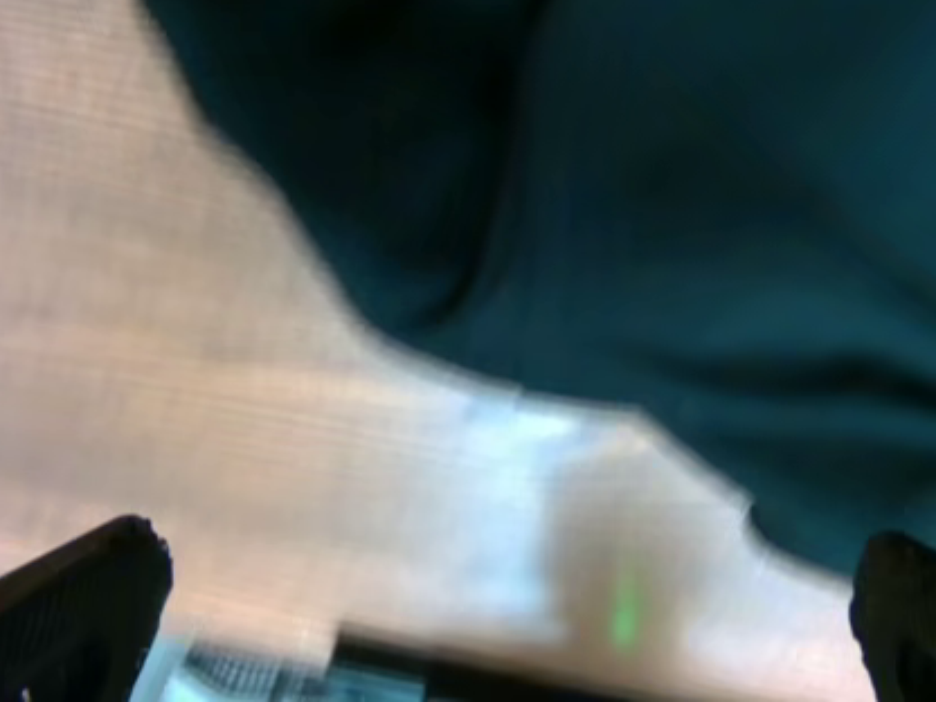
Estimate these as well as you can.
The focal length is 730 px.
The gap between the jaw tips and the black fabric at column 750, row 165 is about 11.6 cm.
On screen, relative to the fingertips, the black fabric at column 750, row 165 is higher.
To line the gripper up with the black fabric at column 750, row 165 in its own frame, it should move 5.7 cm right and 2.5 cm up.
